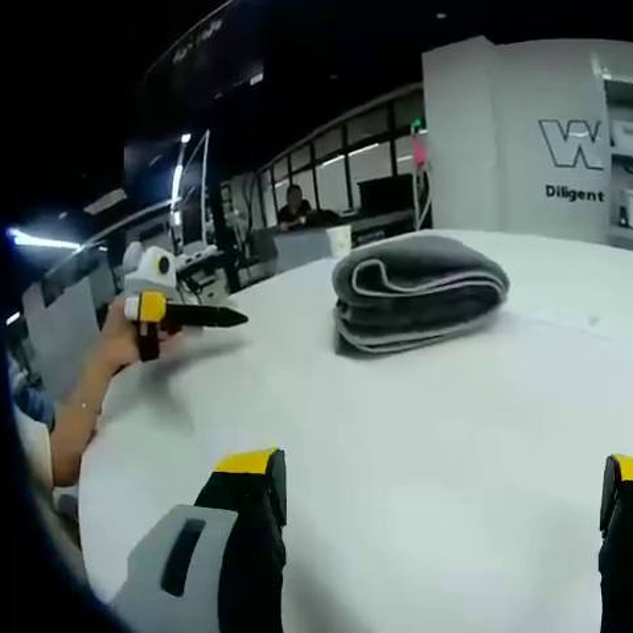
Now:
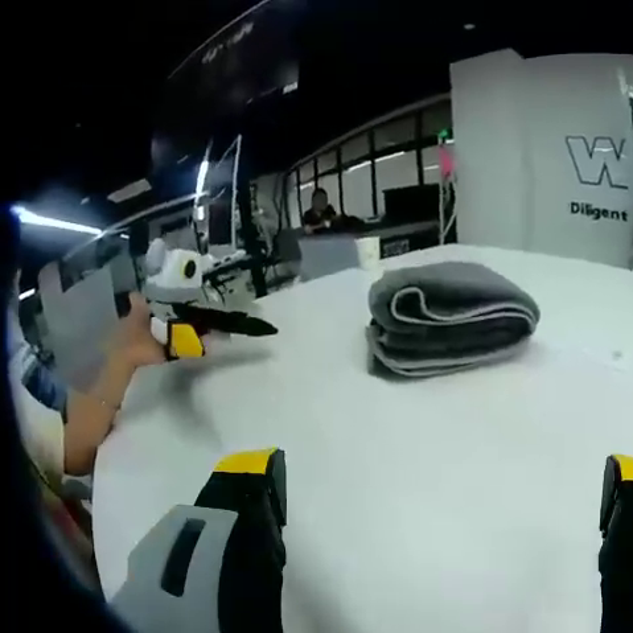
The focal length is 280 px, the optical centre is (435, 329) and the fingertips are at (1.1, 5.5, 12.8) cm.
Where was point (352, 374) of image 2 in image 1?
[322, 356]
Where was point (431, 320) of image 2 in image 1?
[393, 292]
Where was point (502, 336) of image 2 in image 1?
[471, 305]
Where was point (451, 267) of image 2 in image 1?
[415, 240]
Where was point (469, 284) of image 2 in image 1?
[432, 253]
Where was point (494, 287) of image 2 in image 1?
[459, 255]
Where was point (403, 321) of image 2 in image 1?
[365, 295]
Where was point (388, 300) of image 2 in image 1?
[349, 275]
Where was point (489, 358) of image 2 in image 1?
[458, 330]
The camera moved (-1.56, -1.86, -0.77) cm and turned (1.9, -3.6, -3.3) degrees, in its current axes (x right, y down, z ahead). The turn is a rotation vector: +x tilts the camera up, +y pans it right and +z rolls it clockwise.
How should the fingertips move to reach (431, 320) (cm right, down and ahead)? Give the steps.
Same point in image 1: (393, 292)
Lens distortion: small
With the camera's turn undone = (393, 292) rotated by (-1.9, 3.6, 3.3) degrees = (413, 300)
Parallax in y = 300 - 320 = -20 px
Pixels from centre = 300 - 329 = -29 px
Depth = (focal length * move down - pixels from centre * move ahead) / parallax = (280 * (-1.86) - (-29) * (-0.77)) / (-20) = (-520.8 - 22.33) / (-20) = -543.13 / (-20) = 27.2 cm
Right of the camera = (x - centre x) * depth / focal length = (431 - 435) * 27.2 / 280 = -0.4 cm
Down from the camera = (y - centre y) * depth / focal length = (320 - 329) * 27.2 / 280 = -0.9 cm
Offset = (right, down, depth) - fingertips = (-0.4, -0.9, 27.2) - (1.1, 5.5, 12.8) = (-1.5, -6.4, 14.4) cm
Between the fingers? no
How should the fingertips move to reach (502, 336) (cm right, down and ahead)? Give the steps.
Same point in image 1: (471, 305)
Lens distortion: small
With the camera's turn undone = (471, 305) rotated by (-1.9, 3.6, 3.3) degrees = (490, 317)
Parallax in y = 317 - 336 = -19 px
Pixels from centre = 317 - 329 = -12 px
Depth = (focal length * move down - pixels from centre * move ahead) / parallax = (280 * (-1.86) - (-12) * (-0.77)) / (-19) = (-520.8 - 9.24) / (-19) = -530.04 / (-19) = 27.9 cm
Right of the camera: about 6.9 cm
Down from the camera: about 0.7 cm
Offset = (right, down, depth) - fingertips = (6.9, 0.7, 27.9) - (1.1, 5.5, 12.8) = (5.8, -4.8, 15.1) cm
Between the fingers? no
